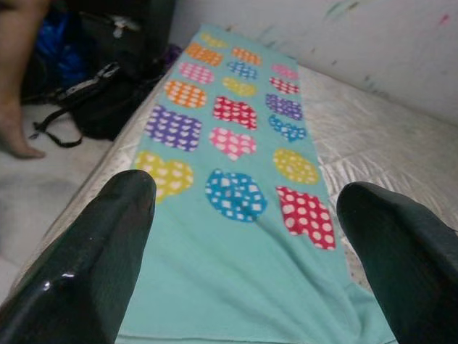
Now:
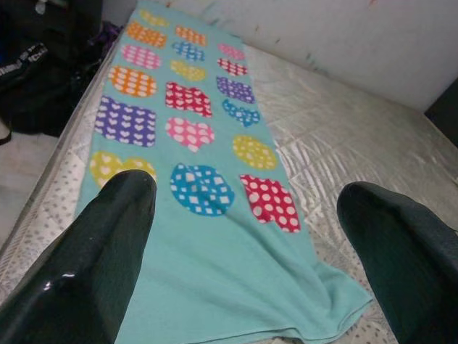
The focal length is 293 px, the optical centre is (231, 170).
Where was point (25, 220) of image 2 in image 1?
[73, 202]
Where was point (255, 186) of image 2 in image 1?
[291, 198]
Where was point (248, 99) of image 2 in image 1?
[296, 116]
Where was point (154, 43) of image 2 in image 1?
[210, 62]
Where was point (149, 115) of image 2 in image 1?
[196, 123]
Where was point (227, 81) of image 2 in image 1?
[277, 98]
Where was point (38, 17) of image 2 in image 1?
[116, 41]
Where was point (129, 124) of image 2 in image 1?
[176, 130]
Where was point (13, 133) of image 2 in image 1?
[83, 138]
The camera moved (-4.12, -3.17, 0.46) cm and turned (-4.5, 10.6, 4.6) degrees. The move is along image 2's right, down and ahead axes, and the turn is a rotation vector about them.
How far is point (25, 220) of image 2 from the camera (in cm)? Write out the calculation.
Match in image 1: (73, 202)
Lens distortion: small
With the camera's turn undone = (73, 202) rotated by (4.5, -10.6, -4.6) degrees = (-1, 198)
Shift in x = -1 - 25 = -26 px
Pixels from centre = -1 - 231 = -232 px
Depth = (focal length × move right - pixels from centre × move ahead) / shift = (293 × (-4.12) - (-232) × 0.46) / (-26) = (-1207.16 - (-106.72)) / (-26) = -1100.44 / (-26) = 42.3 cm
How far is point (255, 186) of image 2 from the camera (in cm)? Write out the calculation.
Match in image 1: (291, 198)
Lens distortion: small
With the camera's turn undone = (291, 198) rotated by (4.5, -10.6, -4.6) degrees = (237, 172)
Shift in x = 237 - 255 = -18 px
Pixels from centre = 237 - 231 = 6 px
Depth = (focal length × move right - pixels from centre × move ahead) / shift = (293 × (-4.12) - 6 × 0.46) / (-18) = (-1207.16 - 2.76) / (-18) = -1209.92 / (-18) = 67.2 cm
